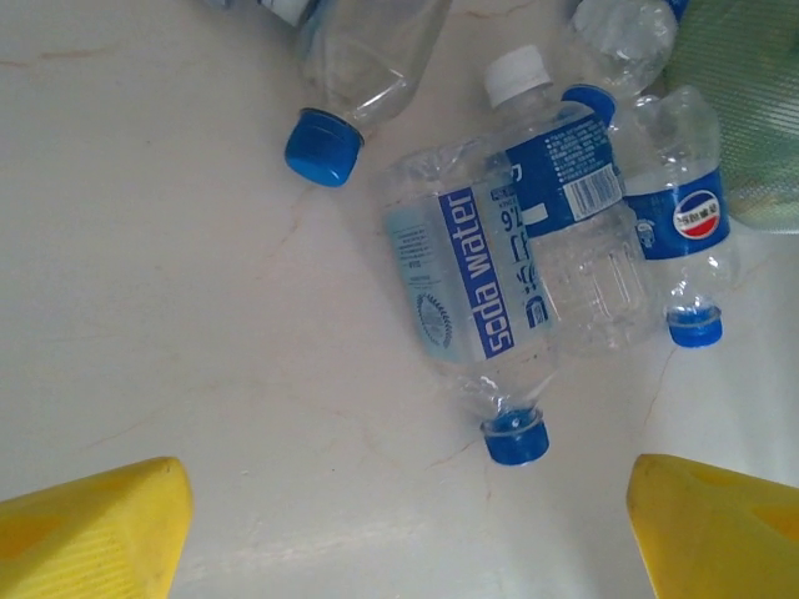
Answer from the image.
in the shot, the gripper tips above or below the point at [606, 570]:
above
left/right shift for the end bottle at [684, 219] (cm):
right: 15.5
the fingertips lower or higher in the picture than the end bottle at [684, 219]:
lower
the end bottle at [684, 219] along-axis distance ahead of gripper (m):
0.195
